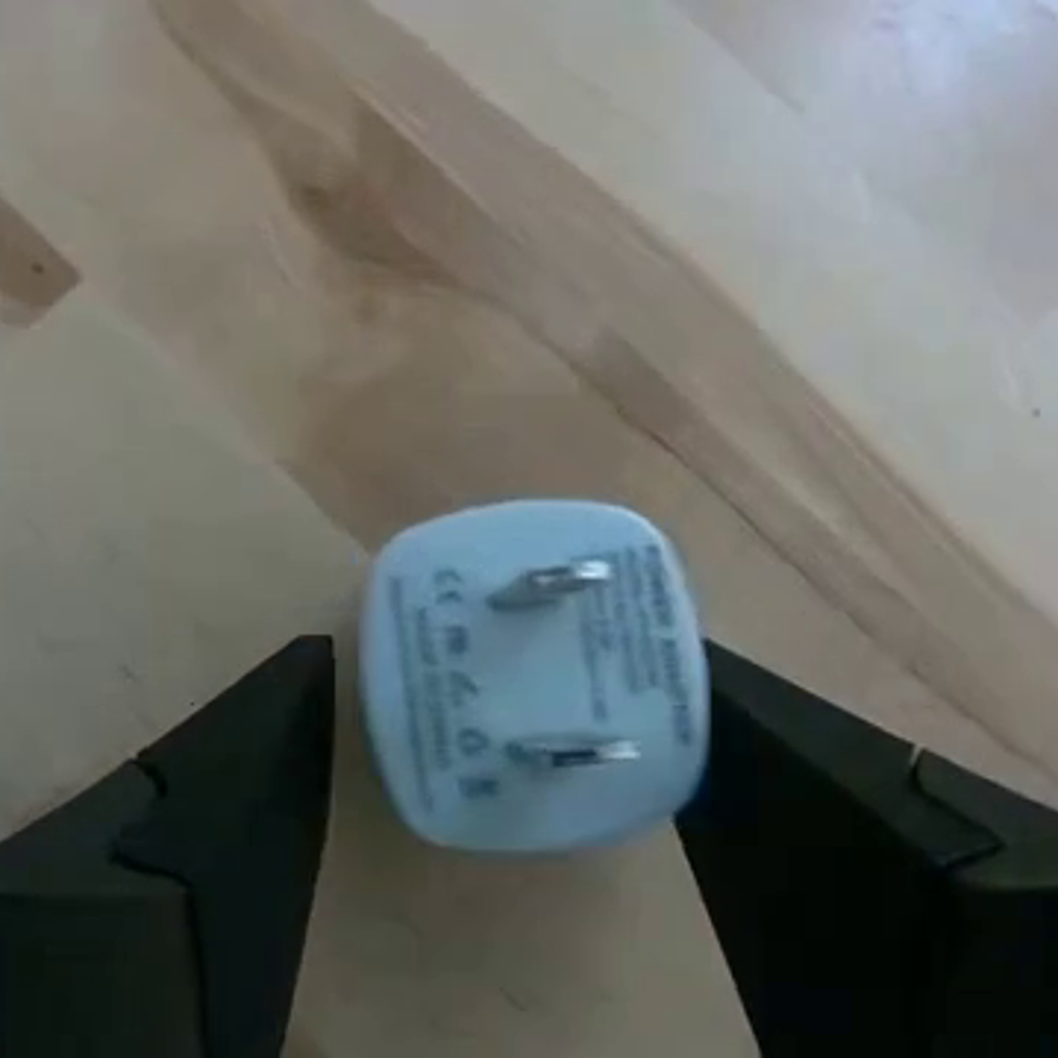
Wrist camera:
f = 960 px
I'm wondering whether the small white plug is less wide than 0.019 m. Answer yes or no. no
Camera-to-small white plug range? approx. 0.085 m
